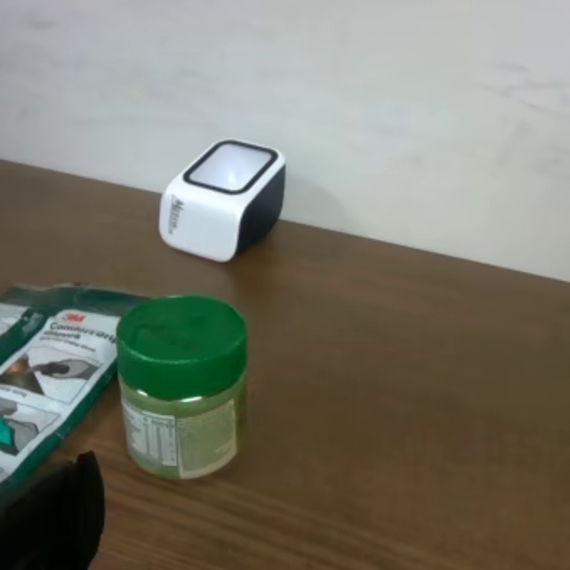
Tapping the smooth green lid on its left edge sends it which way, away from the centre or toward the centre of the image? toward the centre
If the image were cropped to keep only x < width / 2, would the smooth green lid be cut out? no
